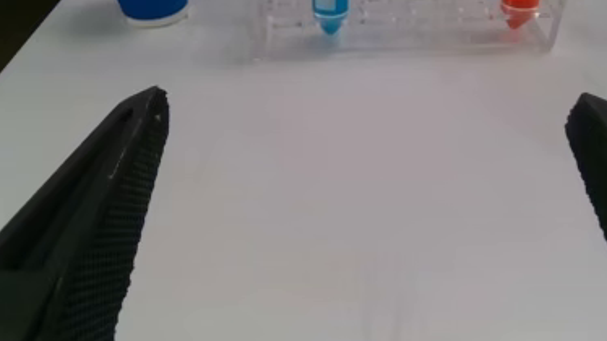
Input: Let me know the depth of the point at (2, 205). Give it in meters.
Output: Its depth is about 0.317 meters.
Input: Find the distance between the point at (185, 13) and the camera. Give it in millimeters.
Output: About 465 millimeters from the camera.
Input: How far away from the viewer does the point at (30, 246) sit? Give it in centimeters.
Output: The depth is 8.0 centimeters.
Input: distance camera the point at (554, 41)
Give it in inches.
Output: Depth: 16.1 inches.
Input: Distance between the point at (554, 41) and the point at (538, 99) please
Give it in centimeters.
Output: It's about 8.3 centimeters.
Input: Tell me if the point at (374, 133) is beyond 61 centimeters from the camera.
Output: nope
